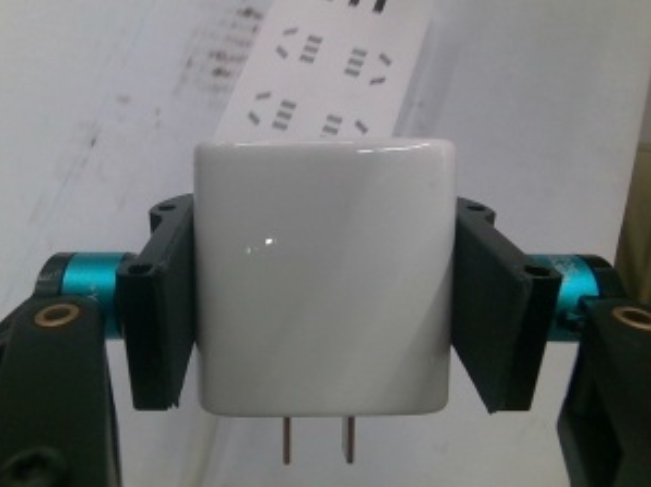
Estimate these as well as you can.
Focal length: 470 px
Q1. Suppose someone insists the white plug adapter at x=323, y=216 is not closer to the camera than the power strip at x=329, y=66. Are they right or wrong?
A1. wrong

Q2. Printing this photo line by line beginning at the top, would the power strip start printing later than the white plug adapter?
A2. no

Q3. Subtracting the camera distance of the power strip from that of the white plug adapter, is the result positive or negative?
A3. negative

